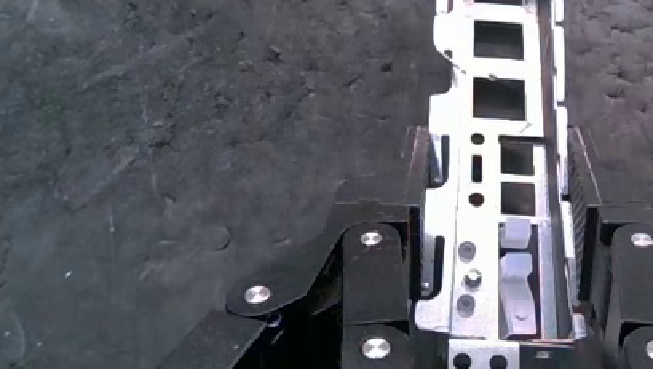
Say whether the point at (497, 83) sits closer to the lens than the point at (332, 91) does. (yes/no) Yes.
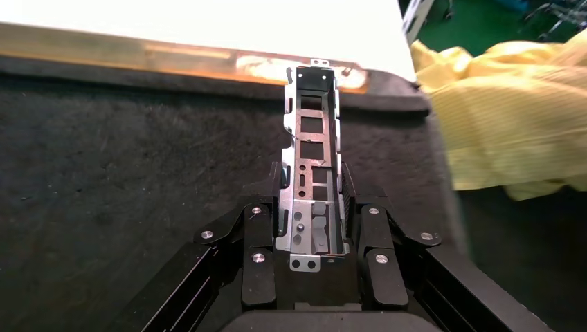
Say whether the point at (180, 99) sits closer to the lens than the point at (509, 30) does. (yes/no) Yes.
